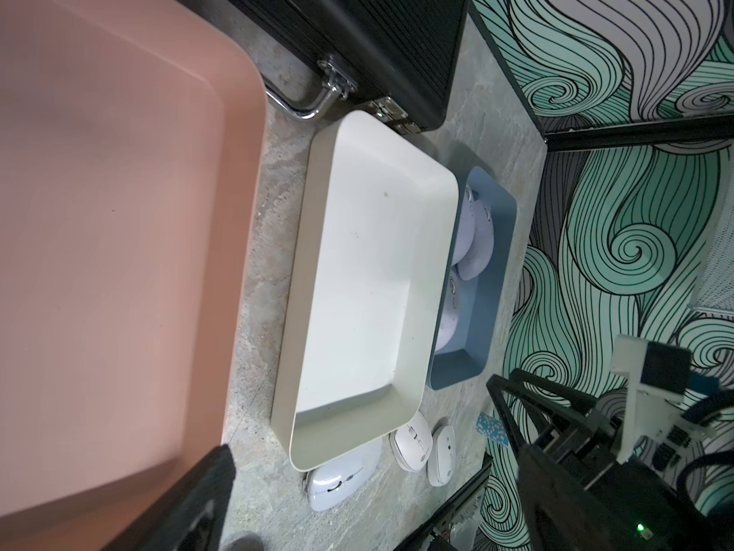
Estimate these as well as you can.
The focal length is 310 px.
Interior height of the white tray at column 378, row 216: 0.04 m
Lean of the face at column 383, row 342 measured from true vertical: 90 deg
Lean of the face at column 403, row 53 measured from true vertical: 89 deg
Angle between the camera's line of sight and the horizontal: 43 deg
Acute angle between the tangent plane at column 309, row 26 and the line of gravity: 7 deg
